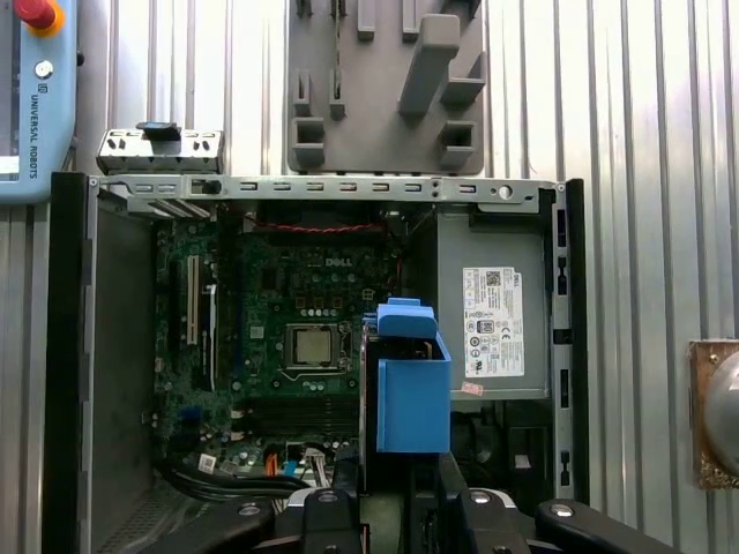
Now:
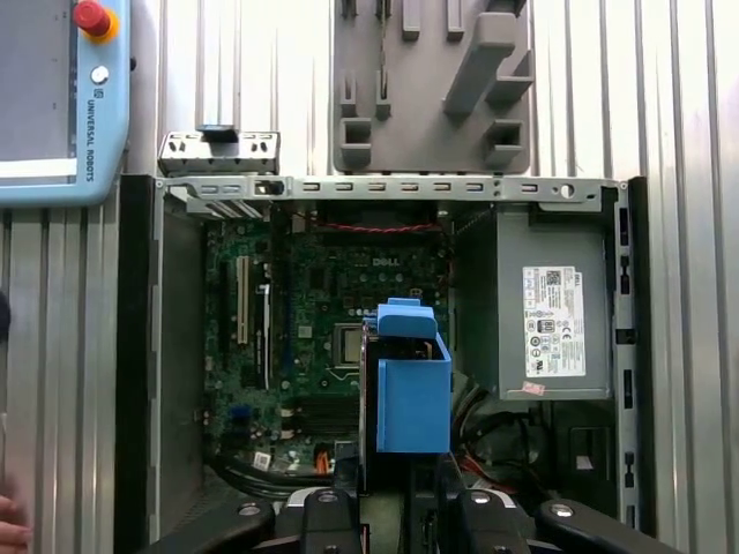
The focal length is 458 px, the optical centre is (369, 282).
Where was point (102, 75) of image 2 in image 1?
[46, 70]
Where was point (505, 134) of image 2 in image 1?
[458, 135]
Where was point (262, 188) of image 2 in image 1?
[199, 187]
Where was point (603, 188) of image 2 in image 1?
[540, 190]
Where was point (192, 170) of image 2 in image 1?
[132, 168]
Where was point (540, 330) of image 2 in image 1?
[480, 331]
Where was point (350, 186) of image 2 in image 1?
[288, 186]
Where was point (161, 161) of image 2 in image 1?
[99, 158]
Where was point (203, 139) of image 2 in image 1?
[144, 136]
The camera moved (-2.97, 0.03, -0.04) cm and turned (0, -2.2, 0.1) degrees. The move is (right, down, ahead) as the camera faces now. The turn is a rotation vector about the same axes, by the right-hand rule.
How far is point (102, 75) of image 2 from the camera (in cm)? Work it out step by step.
Match in image 1: (46, 70)
Lens distortion: small
Without the rotation = (46, 70) rotated by (0, 2.2, -0.1) degrees = (71, 76)
Disparity in x = 71 - 102 = -31 px
Pixels from centre = 71 - 369 = -298 px
Depth = (focal length · move right - pixels from centre · move ahead) / disparity = (458 · (-2.97) - (-298) · (-0.04)) / (-31) = (-1360.26 - 11.92) / (-31) = -1372.18 / (-31) = 44.3 cm
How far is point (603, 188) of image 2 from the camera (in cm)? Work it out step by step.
Match in image 1: (540, 190)
Lens distortion: small
Without the rotation = (540, 190) rotated by (0, 2.2, -0.1) degrees = (560, 188)
Disparity in x = 560 - 603 = -43 px
Pixels from centre = 560 - 369 = 191 px
Depth = (focal length · move right - pixels from centre · move ahead) / disparity = (458 · (-2.97) - 191 · (-0.04)) / (-43) = (-1360.26 - (-7.64)) / (-43) = -1352.62 / (-43) = 31.5 cm
